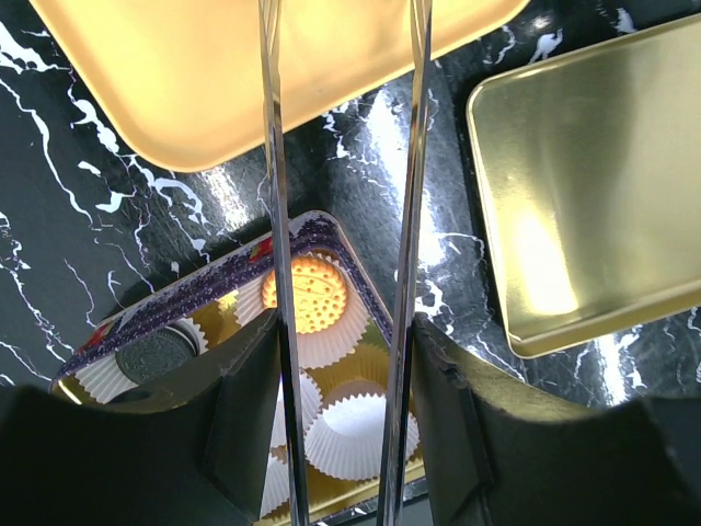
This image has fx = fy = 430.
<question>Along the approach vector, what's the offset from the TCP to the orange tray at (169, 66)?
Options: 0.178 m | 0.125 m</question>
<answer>0.125 m</answer>
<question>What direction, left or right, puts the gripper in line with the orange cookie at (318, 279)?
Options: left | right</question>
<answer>left</answer>
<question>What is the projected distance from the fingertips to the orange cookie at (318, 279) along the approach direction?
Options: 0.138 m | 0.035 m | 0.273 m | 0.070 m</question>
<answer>0.070 m</answer>
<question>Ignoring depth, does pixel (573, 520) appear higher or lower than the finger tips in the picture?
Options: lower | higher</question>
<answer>lower</answer>
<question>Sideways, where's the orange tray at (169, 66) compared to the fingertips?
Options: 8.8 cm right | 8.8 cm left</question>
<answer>8.8 cm left</answer>
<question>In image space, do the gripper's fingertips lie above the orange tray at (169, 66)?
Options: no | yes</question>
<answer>no</answer>
